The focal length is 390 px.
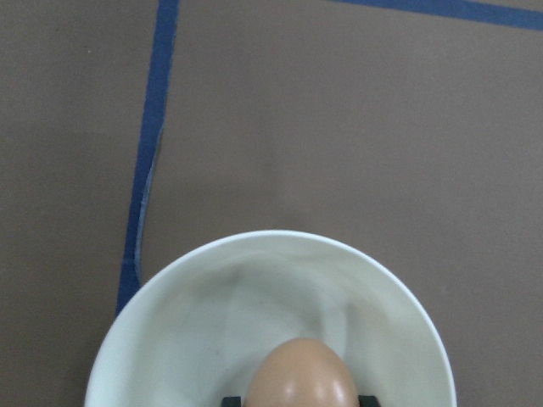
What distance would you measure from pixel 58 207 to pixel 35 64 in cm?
6.6

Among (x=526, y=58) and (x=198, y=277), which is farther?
(x=526, y=58)

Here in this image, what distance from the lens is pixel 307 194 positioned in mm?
179

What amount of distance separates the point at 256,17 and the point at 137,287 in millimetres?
135

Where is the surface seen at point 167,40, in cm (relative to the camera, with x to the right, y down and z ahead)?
(-4.8, -7.6, 18.1)

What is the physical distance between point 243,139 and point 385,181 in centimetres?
6.8

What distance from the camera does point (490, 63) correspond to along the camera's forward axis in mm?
193

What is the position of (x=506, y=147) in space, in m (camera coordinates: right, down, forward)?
(0.113, -0.028, 0.189)

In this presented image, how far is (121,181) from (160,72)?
0.05 m

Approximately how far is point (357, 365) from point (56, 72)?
0.600 ft

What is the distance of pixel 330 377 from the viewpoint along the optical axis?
0.15 meters

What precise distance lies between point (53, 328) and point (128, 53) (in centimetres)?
12.5

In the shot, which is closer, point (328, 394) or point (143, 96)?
point (328, 394)

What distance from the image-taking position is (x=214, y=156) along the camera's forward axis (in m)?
0.18

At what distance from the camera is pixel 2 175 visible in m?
0.17

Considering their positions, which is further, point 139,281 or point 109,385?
point 139,281

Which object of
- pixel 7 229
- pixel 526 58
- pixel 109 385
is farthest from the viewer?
pixel 526 58

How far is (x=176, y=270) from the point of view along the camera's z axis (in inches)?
5.29

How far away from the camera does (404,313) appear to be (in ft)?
0.47

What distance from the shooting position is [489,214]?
0.19 m

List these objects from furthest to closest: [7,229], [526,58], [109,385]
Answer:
[526,58], [7,229], [109,385]

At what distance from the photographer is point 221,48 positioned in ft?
0.60

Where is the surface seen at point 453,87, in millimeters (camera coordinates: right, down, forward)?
(87, -57, 190)
